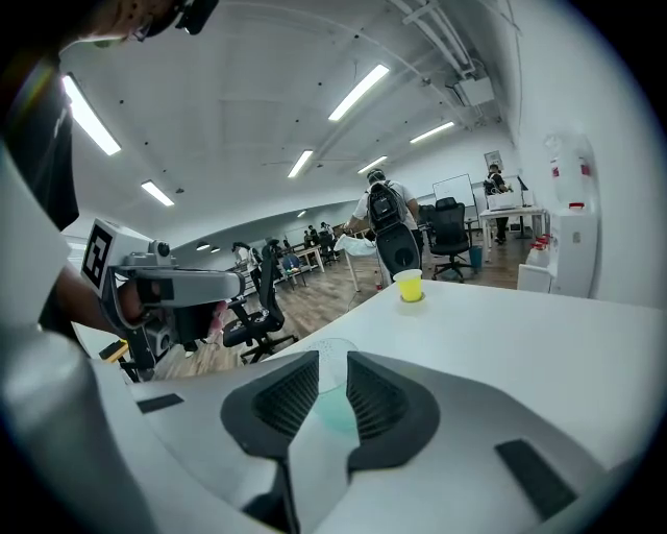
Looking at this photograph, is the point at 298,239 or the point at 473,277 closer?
the point at 473,277

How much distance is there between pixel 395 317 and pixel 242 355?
189.7 centimetres

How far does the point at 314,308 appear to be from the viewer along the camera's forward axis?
2.50 metres

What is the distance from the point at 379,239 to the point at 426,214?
3.65 metres

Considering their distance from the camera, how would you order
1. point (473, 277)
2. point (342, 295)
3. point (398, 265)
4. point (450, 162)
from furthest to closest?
point (450, 162) → point (342, 295) → point (473, 277) → point (398, 265)

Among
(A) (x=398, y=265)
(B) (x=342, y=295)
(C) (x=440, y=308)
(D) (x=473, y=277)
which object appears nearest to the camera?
(C) (x=440, y=308)

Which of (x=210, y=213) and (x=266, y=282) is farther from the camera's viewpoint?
(x=210, y=213)

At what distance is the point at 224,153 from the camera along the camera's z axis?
2619 millimetres

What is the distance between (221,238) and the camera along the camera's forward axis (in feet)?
16.05

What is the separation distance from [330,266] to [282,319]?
11.854ft

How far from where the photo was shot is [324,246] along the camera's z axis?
196.49 inches

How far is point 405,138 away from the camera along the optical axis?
3576 mm

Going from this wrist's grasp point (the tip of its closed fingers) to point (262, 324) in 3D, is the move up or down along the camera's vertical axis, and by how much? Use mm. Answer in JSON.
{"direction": "down", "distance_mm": 450}

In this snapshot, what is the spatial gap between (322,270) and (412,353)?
4.31m

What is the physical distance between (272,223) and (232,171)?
2189 millimetres

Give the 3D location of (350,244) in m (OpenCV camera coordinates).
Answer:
(0.222, -0.347, 1.993)

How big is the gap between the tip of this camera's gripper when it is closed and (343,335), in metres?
0.26

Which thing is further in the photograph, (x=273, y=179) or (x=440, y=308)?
(x=273, y=179)

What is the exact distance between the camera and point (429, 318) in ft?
0.98

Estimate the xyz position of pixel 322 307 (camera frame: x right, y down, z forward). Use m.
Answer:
(-0.170, 0.557, 2.420)

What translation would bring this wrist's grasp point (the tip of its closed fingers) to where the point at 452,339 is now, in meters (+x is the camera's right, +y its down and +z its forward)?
(0.219, 0.067, 0.121)

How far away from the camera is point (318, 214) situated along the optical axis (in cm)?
550.2

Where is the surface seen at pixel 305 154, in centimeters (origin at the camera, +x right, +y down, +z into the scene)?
(-56.7, -240.6, 278.2)

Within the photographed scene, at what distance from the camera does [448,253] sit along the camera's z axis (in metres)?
1.74

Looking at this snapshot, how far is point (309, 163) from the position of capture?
4.07 metres

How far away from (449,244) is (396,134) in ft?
12.57

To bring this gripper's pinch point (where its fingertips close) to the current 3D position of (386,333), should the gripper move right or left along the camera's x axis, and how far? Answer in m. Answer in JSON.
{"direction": "right", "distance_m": 0.117}
